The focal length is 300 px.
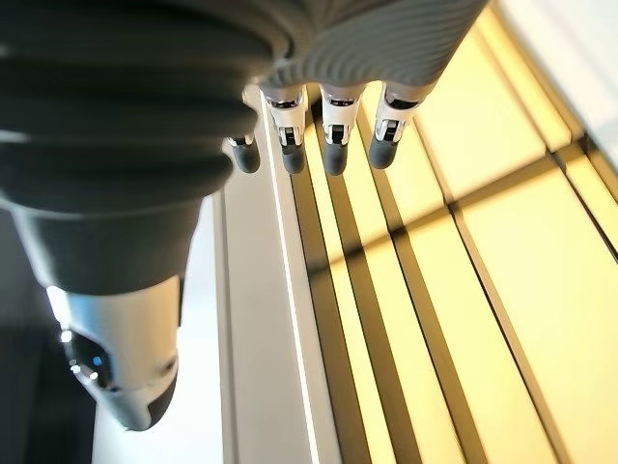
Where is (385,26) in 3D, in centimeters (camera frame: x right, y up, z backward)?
(2.1, 5.1, -7.1)

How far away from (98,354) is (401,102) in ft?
0.443

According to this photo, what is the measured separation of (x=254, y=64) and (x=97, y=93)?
0.091ft

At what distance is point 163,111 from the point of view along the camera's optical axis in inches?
2.12

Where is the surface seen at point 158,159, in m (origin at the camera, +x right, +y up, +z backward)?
(-0.026, 0.017, -0.058)

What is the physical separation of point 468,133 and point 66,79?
849 millimetres

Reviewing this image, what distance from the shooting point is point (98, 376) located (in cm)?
8.3

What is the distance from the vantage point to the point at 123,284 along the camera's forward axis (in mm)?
69

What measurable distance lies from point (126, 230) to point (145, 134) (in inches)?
0.78

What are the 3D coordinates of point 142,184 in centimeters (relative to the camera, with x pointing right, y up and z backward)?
(-2.9, 1.2, -5.8)

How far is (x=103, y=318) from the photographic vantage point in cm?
7.3

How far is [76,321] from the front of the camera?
0.238ft

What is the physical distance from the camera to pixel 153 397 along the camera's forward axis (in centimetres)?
10.8

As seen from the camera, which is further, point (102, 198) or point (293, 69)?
point (293, 69)

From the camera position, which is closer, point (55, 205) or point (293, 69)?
point (55, 205)

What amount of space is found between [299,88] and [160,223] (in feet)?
0.281

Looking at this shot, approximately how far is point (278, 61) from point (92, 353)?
0.277ft

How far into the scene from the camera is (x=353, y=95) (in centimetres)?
12.5

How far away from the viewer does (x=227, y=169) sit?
2.68 inches

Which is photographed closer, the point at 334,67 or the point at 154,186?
the point at 154,186

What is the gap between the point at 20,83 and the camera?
4.5cm
